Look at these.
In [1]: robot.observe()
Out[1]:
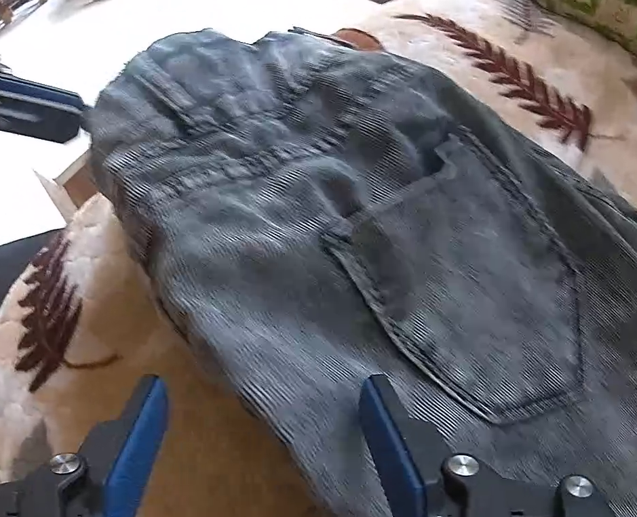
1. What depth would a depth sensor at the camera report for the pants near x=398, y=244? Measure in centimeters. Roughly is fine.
16
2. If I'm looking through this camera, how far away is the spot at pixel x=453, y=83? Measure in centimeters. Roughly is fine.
21
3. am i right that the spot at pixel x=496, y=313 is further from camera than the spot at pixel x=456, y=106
no
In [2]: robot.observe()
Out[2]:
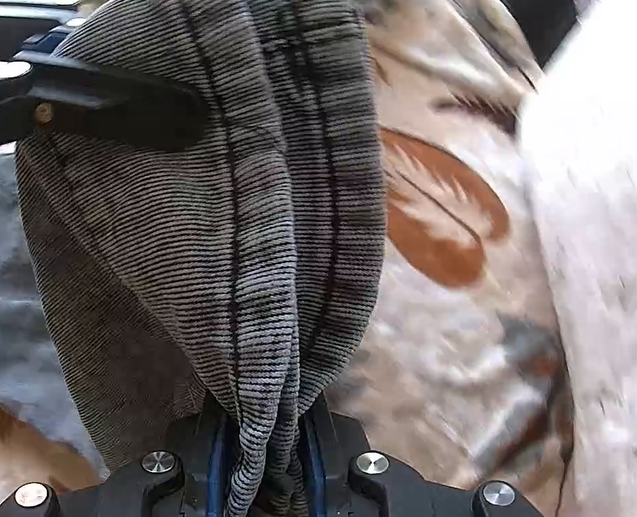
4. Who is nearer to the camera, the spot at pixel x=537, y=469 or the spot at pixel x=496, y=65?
spot at pixel x=537, y=469
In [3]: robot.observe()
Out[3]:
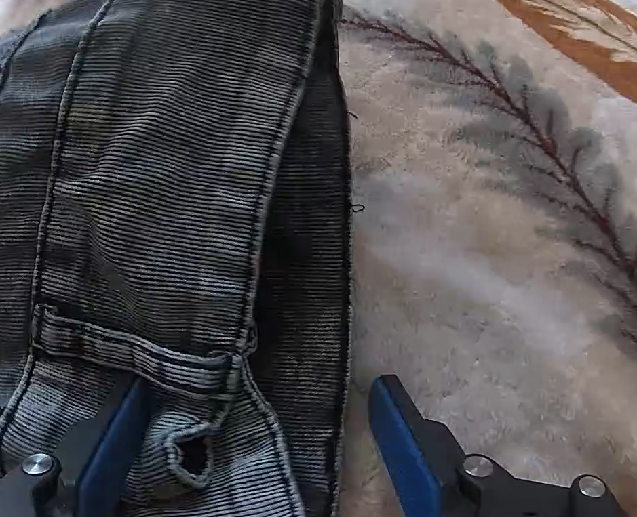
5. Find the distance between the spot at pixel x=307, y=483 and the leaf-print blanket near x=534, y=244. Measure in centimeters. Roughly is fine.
10
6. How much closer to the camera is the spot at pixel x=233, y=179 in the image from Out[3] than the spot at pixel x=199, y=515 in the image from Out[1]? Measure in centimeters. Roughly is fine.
5
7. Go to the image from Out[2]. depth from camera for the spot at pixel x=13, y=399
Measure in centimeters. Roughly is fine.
24
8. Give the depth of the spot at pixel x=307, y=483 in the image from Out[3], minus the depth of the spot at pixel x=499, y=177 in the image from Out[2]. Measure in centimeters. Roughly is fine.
-28
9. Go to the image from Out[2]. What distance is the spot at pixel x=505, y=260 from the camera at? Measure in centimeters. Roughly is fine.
32
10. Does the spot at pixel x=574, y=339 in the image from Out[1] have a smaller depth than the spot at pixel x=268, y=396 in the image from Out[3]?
no
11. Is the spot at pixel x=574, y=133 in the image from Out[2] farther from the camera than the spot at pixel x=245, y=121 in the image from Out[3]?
yes
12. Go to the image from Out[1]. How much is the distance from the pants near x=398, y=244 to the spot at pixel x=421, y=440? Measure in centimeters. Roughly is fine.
9
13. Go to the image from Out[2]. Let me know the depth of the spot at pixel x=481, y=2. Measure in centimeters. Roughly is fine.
43
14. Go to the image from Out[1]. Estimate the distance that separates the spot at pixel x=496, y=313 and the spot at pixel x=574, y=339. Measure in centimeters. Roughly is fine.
5
